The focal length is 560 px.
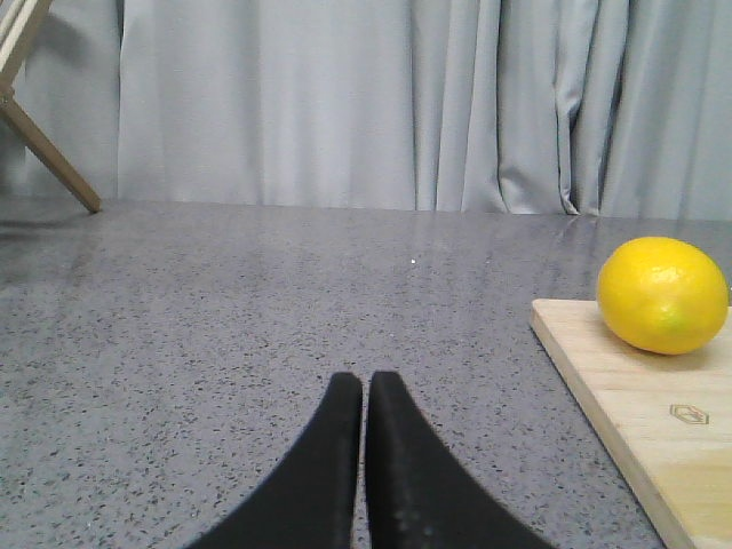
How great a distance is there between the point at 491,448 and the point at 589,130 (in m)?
0.51

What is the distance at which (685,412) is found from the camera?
274mm

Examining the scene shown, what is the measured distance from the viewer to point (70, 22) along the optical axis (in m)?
0.65

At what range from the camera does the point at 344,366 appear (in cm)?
34.0

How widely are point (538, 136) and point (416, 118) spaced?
14.7cm

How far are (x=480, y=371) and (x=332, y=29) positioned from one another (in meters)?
0.47

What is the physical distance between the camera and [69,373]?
325 mm

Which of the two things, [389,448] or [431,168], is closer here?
[389,448]

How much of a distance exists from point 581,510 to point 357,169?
0.53m

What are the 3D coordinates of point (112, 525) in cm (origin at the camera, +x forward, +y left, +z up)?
(22.1, 9.8, -10.6)

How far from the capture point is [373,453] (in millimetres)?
96

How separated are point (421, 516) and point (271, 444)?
8.61 inches

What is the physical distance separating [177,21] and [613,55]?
1.625 ft

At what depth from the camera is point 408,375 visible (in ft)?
1.09

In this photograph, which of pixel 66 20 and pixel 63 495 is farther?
pixel 66 20

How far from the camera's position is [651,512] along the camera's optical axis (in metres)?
0.23

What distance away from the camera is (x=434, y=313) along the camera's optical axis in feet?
1.37

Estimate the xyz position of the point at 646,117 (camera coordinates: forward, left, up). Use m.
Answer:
(0.683, -0.336, 0.161)

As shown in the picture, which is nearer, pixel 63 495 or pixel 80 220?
pixel 63 495

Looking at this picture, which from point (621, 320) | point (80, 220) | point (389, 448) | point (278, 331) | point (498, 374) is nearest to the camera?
point (389, 448)

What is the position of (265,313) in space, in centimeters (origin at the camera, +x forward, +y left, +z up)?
(40.9, 7.3, -4.5)

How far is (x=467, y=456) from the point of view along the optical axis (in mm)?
266

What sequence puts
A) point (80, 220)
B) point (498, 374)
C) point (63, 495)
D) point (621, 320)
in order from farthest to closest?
1. point (80, 220)
2. point (498, 374)
3. point (621, 320)
4. point (63, 495)
